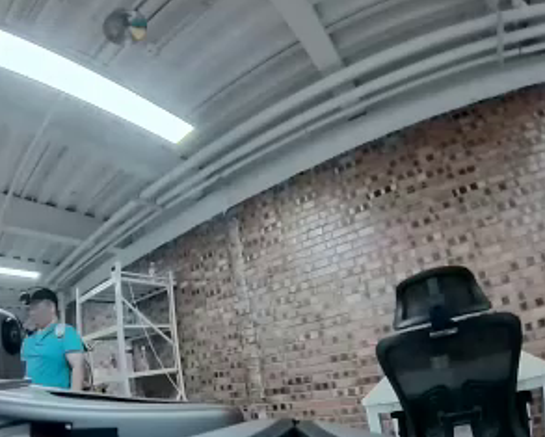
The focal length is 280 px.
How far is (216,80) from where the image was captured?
6.814 feet

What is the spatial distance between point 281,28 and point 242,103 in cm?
68.3

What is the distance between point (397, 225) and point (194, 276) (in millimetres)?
1841

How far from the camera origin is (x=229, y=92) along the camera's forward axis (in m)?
2.188

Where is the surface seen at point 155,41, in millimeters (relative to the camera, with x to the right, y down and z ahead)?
(-753, -1156, 1700)

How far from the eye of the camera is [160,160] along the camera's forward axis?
2.528 metres

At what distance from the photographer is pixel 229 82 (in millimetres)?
2116

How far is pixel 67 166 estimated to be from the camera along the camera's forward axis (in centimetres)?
247.9

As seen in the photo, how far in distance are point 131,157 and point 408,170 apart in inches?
84.28

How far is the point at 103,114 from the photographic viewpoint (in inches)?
82.40

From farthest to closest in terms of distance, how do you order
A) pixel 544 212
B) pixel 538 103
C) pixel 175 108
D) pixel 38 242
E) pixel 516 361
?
pixel 38 242, pixel 175 108, pixel 538 103, pixel 544 212, pixel 516 361

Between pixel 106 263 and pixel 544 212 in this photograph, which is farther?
pixel 106 263

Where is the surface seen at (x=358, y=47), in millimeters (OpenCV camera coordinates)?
(595, -1285, 1949)

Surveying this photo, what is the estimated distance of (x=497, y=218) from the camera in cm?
139.4

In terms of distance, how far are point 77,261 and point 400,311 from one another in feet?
13.245

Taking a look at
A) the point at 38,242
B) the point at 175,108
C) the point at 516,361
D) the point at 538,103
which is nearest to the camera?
the point at 516,361

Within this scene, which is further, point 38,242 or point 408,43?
point 38,242

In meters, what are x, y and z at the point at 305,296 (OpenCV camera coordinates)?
(0.234, 0.546, 1.914)

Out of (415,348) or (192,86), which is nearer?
(415,348)

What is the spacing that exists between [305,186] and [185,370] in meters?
1.985

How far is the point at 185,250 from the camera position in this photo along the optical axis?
109.09 inches

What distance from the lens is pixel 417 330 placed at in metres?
0.816

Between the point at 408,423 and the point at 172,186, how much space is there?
252.6 cm
